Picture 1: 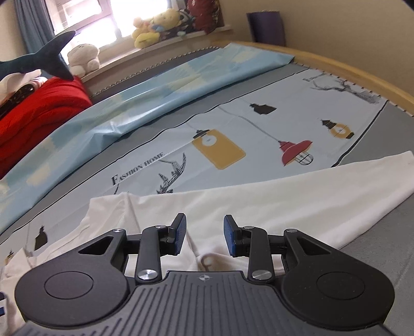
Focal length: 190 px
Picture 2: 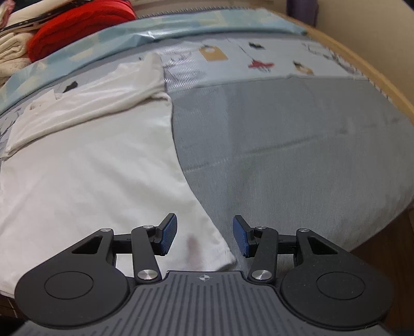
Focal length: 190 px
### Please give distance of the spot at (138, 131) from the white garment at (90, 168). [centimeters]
9.8

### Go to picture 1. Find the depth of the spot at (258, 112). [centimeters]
42.3

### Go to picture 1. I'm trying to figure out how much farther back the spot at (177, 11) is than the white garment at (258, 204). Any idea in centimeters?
68.1

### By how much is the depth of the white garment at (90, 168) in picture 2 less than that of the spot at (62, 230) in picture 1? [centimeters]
4.8

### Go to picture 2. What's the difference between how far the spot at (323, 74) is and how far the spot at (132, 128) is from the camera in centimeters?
11.9

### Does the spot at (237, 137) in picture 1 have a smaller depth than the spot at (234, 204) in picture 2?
nope

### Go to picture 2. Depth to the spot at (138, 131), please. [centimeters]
29.9

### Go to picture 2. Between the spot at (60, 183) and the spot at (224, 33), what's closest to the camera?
spot at (60, 183)

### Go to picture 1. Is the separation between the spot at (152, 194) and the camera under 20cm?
nope

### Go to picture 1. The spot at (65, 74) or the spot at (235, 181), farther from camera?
spot at (65, 74)

